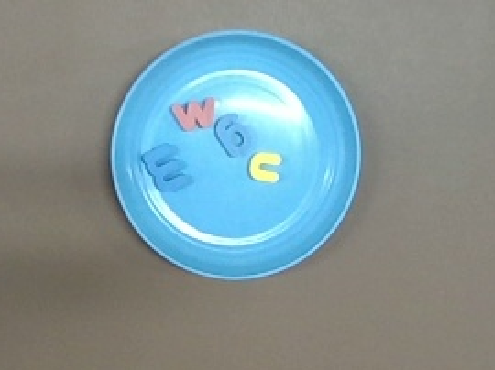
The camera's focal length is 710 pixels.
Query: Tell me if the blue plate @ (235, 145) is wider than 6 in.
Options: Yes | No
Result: Yes
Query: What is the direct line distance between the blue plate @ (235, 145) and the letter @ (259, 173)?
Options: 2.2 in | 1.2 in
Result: 1.2 in
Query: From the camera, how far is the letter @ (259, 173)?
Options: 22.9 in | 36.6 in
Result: 22.9 in
